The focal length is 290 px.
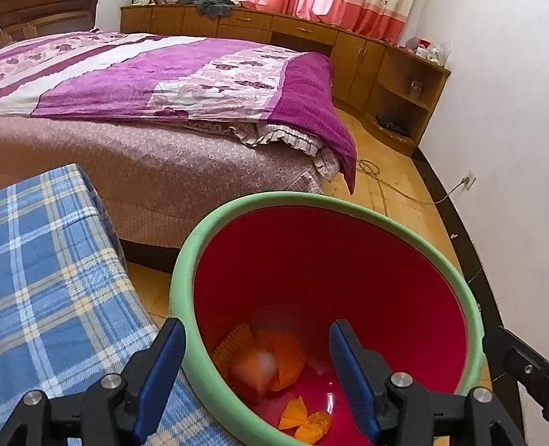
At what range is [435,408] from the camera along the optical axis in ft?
0.203

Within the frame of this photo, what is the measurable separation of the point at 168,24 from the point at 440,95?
2625mm

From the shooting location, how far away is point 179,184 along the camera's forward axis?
0.594m

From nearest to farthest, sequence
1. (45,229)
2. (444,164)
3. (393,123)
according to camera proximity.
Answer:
(45,229), (444,164), (393,123)

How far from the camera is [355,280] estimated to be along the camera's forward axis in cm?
32.4

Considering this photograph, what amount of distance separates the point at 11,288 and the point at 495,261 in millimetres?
1475

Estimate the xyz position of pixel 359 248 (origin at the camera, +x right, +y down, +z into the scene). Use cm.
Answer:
(9.2, 2.6, 30.5)

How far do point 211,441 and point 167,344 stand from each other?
0.091 meters

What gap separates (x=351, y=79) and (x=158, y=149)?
7.928ft

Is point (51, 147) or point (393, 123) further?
point (393, 123)

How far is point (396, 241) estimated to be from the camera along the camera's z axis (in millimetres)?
283

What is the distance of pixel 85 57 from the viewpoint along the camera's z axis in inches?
42.86

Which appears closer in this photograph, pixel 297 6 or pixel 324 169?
pixel 324 169

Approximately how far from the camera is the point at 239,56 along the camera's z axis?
1.225 m

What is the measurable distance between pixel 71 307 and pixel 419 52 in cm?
253.8

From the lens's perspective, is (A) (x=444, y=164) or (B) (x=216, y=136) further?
(A) (x=444, y=164)

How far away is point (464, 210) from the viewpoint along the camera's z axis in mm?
1343

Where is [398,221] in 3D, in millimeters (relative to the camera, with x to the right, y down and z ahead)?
(630, -18, 1394)

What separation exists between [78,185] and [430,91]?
2406 mm

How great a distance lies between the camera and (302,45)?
2462 mm

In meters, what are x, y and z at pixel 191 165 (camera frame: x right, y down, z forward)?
(-0.170, -0.121, 0.577)

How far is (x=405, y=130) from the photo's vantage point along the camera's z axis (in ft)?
7.427

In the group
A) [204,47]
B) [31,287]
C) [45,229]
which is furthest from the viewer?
[204,47]
